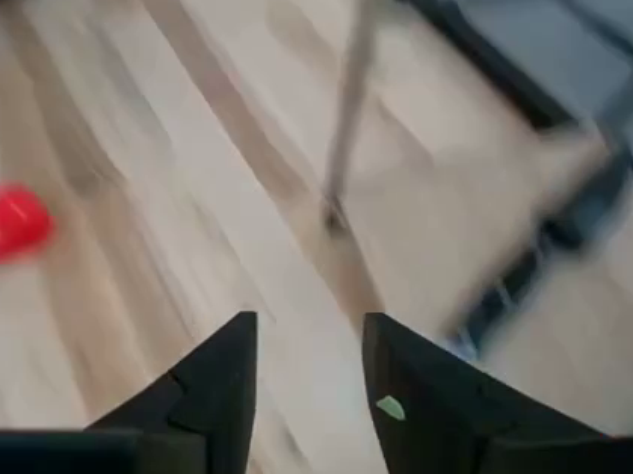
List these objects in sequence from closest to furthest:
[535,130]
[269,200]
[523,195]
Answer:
1. [523,195]
2. [269,200]
3. [535,130]

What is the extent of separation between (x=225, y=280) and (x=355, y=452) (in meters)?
0.14

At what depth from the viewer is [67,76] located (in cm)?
42.2

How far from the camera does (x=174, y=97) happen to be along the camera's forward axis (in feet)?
1.38

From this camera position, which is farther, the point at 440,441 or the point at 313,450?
the point at 313,450

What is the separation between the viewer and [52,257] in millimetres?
335

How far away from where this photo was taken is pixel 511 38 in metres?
0.46

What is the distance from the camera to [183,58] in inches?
17.45

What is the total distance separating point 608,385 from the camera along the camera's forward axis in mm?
277

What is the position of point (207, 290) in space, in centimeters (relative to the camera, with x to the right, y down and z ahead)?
(-7.5, 3.7, 33.3)

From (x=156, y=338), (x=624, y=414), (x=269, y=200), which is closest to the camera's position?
(x=624, y=414)

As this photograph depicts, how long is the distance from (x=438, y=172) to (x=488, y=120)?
12.2 cm

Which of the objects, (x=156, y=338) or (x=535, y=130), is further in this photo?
(x=535, y=130)

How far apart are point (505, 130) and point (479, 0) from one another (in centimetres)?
15.1

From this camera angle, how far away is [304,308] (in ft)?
1.09

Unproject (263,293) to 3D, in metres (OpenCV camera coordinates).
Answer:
(-0.037, 0.039, 0.336)

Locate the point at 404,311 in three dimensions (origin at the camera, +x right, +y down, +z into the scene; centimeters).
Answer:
(5.0, 4.3, 28.9)

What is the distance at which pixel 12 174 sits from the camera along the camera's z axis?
14.45 inches

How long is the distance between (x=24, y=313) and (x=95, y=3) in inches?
12.91

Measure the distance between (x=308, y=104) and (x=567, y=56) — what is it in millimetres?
237

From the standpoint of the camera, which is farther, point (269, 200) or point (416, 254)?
point (269, 200)

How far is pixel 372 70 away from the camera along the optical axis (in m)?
0.45

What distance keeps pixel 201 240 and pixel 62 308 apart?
10.6 centimetres
